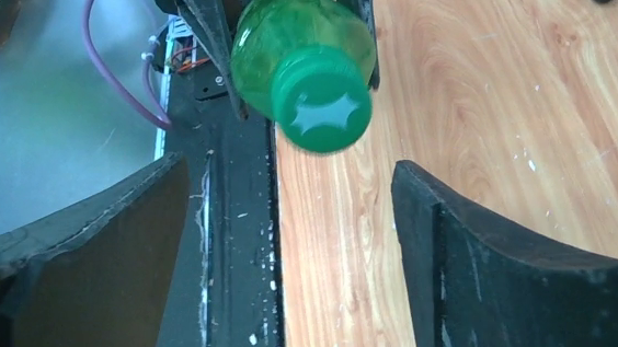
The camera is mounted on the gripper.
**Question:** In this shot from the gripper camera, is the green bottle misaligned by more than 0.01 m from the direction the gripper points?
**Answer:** yes

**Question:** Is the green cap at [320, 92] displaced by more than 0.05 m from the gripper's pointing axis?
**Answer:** no

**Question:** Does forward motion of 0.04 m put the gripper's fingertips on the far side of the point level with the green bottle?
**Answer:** yes

